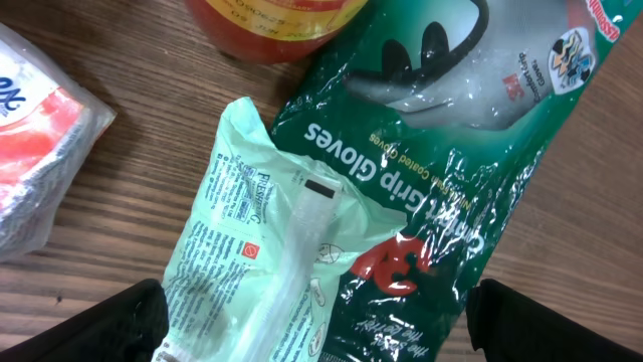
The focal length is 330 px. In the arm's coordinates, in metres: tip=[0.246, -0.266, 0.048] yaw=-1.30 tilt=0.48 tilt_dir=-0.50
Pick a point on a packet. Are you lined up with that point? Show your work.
Packet: at (432, 105)
Where the gripper would land: (298, 269)
Offset right in the image ≈ 0.068 m
Offset up in the image ≈ 0.063 m
Image right, in the arm's axes = (cos(yaw), sin(yaw)) = (cos(-1.30), sin(-1.30)) = (0.267, -0.964)
Image up, in the arm's axes = (-sin(yaw), cos(yaw)) = (0.964, 0.267)
Move = offset right · image right + offset up · image up = 0.068 · (0.267, -0.964) + 0.063 · (0.964, 0.267) = (0.079, -0.049) m
Target = tip + move = (0.246, -0.266) + (0.079, -0.049) = (0.325, -0.315) m
Length of the move = √(0.079² + (-0.049)²) = 0.093 m
Lined up (within 0.02 m)? 0.093 ≥ 0.02, so no
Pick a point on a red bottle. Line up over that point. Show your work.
Red bottle: at (268, 31)
Where the gripper would land: (298, 269)
Offset right in the image ≈ -0.012 m
Offset up in the image ≈ 0.076 m
Image right, in the arm's axes = (cos(yaw), sin(yaw)) = (cos(-1.30), sin(-1.30)) = (0.267, -0.964)
Image up, in the arm's axes = (-sin(yaw), cos(yaw)) = (0.964, 0.267)
Move = offset right · image right + offset up · image up = -0.012 · (0.267, -0.964) + 0.076 · (0.964, 0.267) = (0.070, 0.032) m
Target = tip + move = (0.246, -0.266) + (0.070, 0.032) = (0.316, -0.234) m
Length of the move = √(0.070² + 0.032²) = 0.077 m
Lined up already (within 0.02 m)? 0.077 ≥ 0.02, so no
